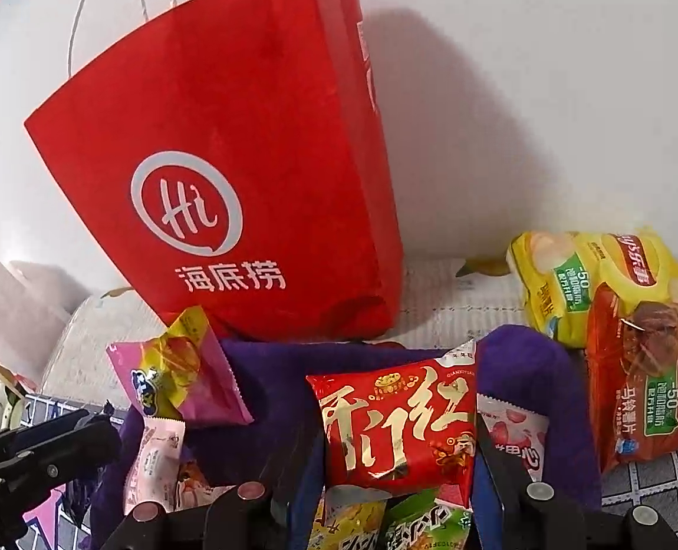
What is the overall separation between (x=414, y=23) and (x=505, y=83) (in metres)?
0.09

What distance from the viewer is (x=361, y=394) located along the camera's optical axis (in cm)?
10.6

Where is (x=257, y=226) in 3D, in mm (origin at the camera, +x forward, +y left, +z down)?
(217, 50, -30)

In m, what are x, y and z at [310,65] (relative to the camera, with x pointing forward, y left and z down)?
(0.146, 0.016, -0.097)

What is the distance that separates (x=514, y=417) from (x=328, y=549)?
0.13 meters

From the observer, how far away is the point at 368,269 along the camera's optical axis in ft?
0.77

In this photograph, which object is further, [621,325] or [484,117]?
[484,117]

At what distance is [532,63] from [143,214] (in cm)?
30.4

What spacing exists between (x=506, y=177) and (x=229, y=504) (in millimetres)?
318

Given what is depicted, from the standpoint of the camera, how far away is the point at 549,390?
0.619 ft

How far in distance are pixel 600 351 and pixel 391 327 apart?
0.16 metres

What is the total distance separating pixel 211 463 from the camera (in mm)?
243

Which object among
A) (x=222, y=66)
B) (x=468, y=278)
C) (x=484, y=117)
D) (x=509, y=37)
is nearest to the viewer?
(x=222, y=66)

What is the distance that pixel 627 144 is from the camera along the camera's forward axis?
0.778ft

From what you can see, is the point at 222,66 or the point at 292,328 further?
the point at 292,328

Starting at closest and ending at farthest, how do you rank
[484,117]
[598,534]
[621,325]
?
1. [598,534]
2. [621,325]
3. [484,117]

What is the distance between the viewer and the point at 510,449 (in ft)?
0.54

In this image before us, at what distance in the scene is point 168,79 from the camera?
15.4cm

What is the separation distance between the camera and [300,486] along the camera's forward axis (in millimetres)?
76

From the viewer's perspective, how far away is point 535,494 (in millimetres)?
63

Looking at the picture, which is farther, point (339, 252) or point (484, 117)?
point (484, 117)

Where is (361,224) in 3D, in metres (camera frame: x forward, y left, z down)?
(0.210, -0.012, -0.029)

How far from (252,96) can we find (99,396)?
1.163ft
